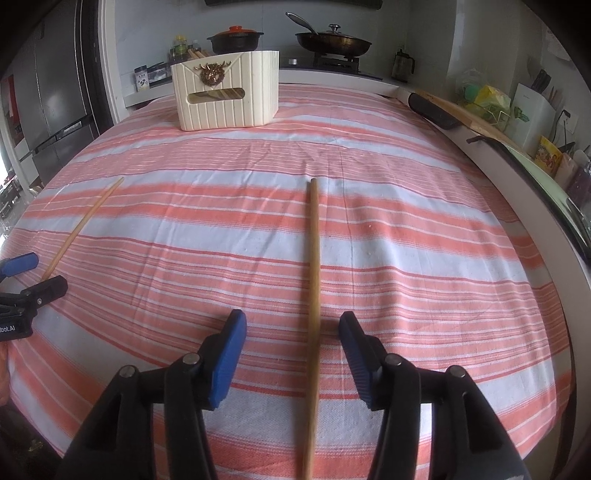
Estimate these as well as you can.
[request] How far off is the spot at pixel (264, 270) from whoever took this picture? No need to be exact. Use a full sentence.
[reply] Relative to the camera, the spot at pixel (264, 270) sits at a depth of 0.15m.
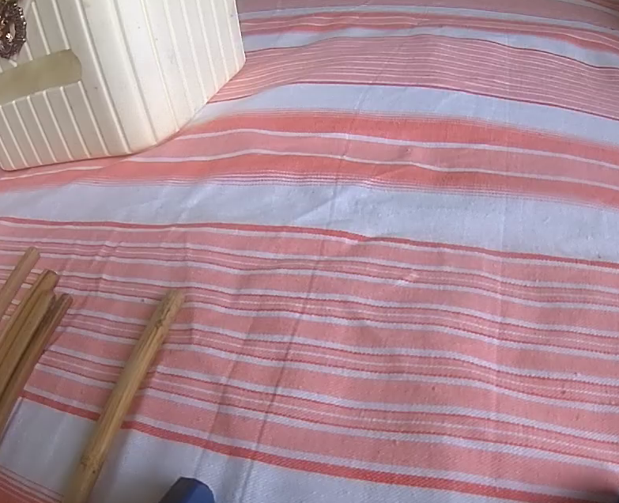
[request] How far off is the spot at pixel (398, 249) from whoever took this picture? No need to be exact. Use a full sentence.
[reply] Relative to the camera, the spot at pixel (398, 249) sits at a depth of 0.16m.
